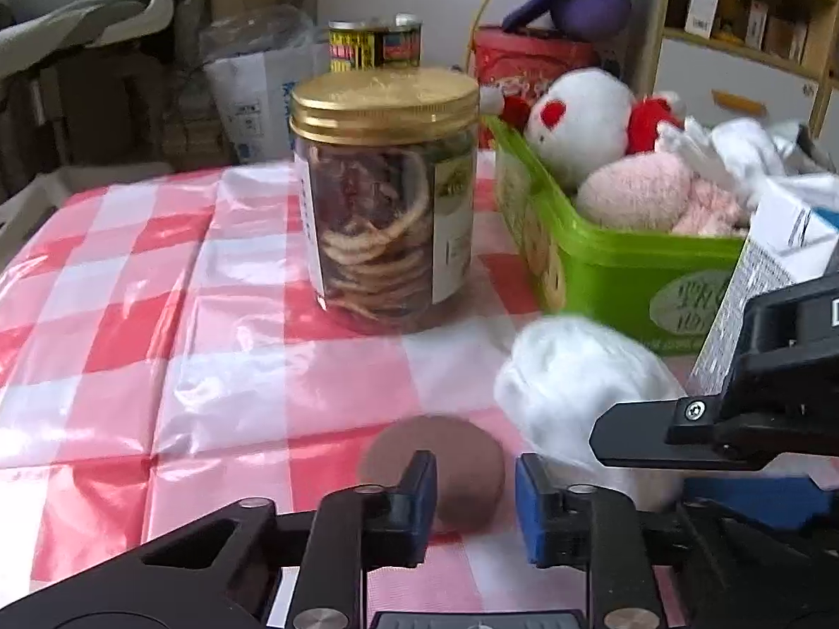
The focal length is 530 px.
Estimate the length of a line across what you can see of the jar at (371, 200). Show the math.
True span ≈ 7.5 cm
Opposite edges: (300, 200), (472, 200)
Span in pixels = 472 - 300 = 172 px
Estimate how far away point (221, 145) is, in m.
1.064
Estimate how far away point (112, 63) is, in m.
1.137
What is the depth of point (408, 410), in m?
0.209
